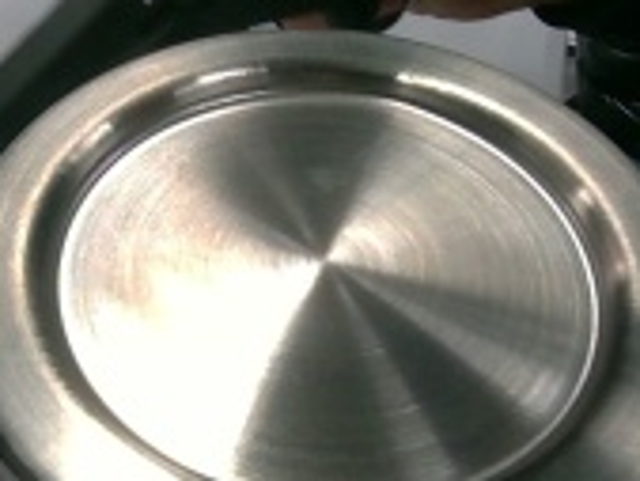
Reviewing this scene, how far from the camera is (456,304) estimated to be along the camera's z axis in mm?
87

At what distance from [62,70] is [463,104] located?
2.66 inches

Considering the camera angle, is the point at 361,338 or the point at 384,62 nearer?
the point at 361,338

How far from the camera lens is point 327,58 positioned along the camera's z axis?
10.7 cm

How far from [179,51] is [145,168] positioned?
0.70 inches

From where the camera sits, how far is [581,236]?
94 mm

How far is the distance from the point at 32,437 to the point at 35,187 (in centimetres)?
3.1

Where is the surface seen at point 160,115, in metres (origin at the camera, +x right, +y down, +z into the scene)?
(-0.020, -0.015, 0.101)

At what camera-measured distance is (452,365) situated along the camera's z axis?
0.082m

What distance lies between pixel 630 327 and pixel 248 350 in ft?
0.126

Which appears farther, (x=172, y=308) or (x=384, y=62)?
(x=384, y=62)

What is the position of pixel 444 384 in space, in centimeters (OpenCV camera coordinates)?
(1.2, 1.4, 8.1)

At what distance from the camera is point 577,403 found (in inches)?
3.11

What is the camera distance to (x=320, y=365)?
8.1cm

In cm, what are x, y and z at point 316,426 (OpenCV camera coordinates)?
(0.0, 1.8, 7.7)

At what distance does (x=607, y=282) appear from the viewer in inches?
3.52

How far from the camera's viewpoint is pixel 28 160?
92mm

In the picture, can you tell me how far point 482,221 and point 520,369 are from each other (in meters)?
0.019

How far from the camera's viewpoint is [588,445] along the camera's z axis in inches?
2.98

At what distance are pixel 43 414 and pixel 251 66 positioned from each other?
0.172 ft

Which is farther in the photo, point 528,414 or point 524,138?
point 524,138
